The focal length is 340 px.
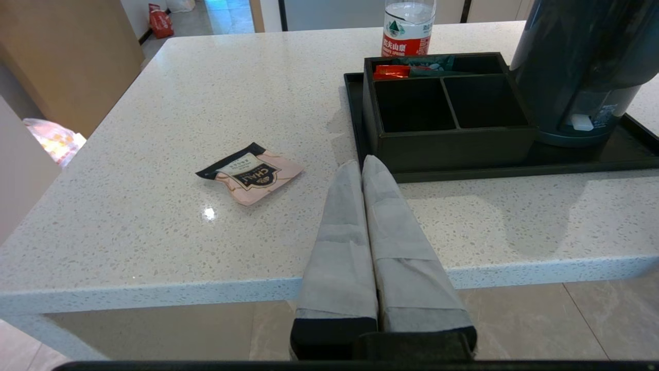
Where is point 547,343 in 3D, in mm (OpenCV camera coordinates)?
(707, 495, 1064)

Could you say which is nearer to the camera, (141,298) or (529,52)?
(141,298)

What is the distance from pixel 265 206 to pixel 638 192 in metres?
0.40

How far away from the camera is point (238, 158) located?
0.41 metres

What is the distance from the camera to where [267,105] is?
504 mm

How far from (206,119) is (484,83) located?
369 mm

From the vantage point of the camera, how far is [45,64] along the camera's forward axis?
165.8cm

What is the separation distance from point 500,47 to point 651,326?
112.1 centimetres

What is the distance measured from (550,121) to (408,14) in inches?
8.27

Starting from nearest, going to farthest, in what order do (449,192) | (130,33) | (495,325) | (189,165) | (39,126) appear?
1. (449,192)
2. (189,165)
3. (495,325)
4. (39,126)
5. (130,33)

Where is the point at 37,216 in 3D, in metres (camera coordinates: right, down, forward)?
(-0.311, 0.029, 0.361)

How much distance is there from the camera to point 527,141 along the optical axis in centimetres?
34.6

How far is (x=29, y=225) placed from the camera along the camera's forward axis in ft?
1.15

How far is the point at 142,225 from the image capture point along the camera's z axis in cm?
34.8

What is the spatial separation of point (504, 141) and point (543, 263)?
12.5 cm

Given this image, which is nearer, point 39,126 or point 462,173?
point 462,173

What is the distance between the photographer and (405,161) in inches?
14.09

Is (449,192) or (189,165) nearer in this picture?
(449,192)

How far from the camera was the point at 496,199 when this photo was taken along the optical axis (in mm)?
356

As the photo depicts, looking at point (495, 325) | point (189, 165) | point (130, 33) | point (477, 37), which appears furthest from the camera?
point (130, 33)

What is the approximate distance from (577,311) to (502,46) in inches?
39.15

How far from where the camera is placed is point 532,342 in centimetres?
106.9

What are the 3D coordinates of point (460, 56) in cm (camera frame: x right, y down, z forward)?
(15.8, -15.7, 39.6)
